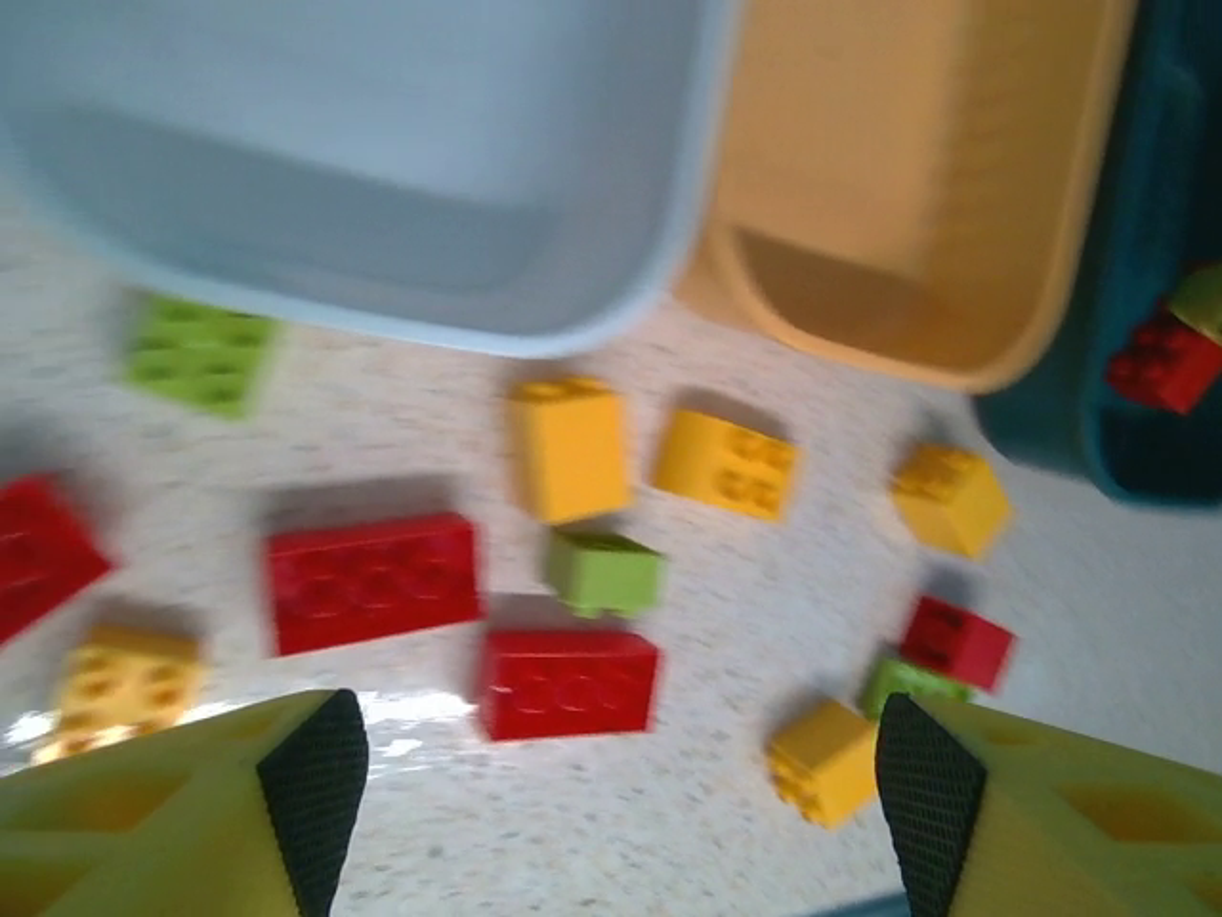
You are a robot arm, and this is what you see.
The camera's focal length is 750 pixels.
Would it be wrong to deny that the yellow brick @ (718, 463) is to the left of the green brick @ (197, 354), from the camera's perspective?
No.
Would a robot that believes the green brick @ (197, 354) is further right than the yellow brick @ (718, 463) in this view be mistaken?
Yes.
